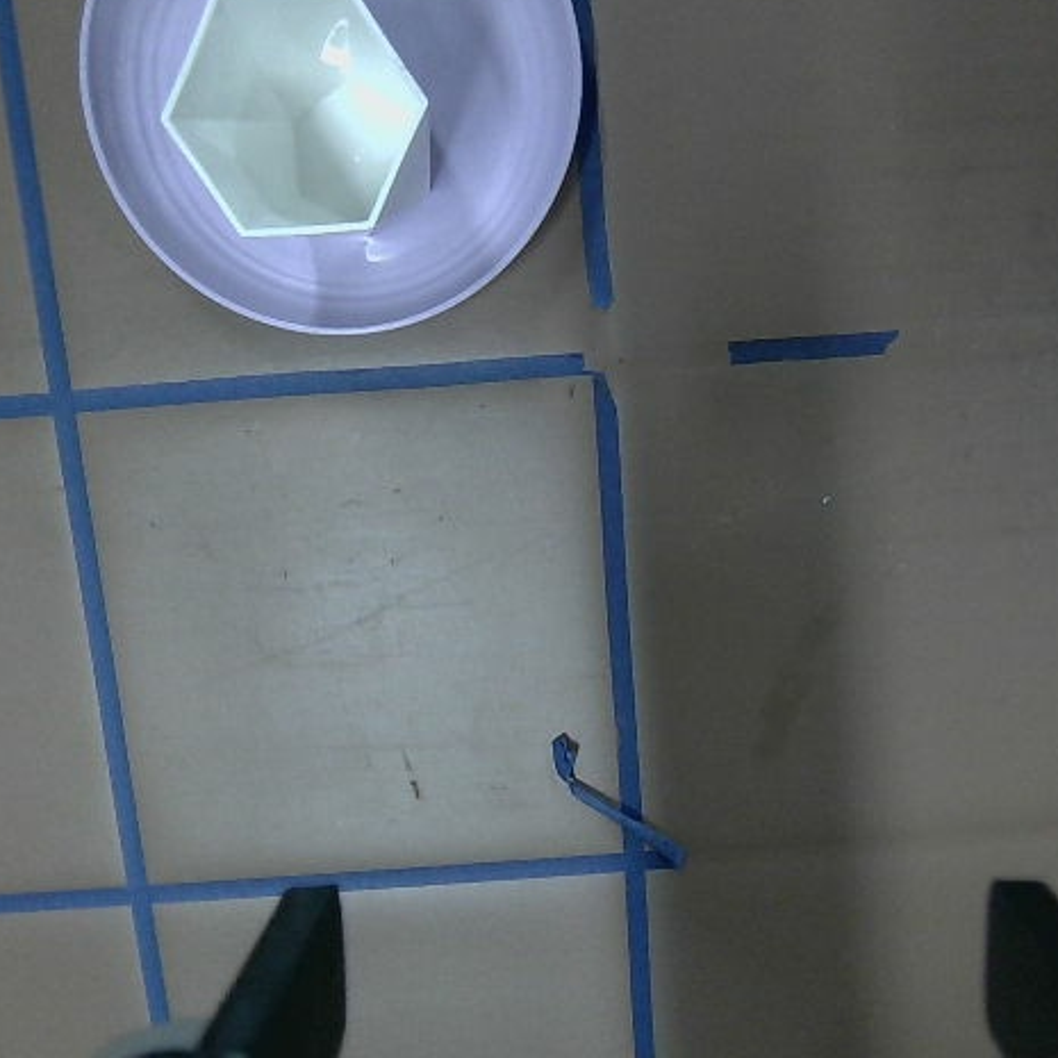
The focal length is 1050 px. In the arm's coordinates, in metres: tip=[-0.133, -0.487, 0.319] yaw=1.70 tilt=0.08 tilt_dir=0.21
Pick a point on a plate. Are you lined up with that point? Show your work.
Plate: at (483, 35)
Spot straight below the gripper: (611, 514)
Gap right in the image ~ -0.051 m
Gap up in the image ~ 0.204 m
Image right, in the arm's axes = (cos(yaw), sin(yaw)) = (cos(1.70), sin(1.70)) = (-0.129, 0.992)
Image up, in the arm's axes = (-sin(yaw), cos(yaw)) = (-0.992, -0.129)
Move = gap right * image right + gap up * image up = -0.051 * (-0.129, 0.992) + 0.204 * (-0.992, -0.129) = (-0.196, -0.077) m
Target = tip + move = (-0.133, -0.487) + (-0.196, -0.077) = (-0.329, -0.564) m
Length of the move = sqrt((-0.196)**2 + (-0.077)**2) = 0.211 m
Lined up (within 0.02 m)? 0.211 >= 0.02, so no
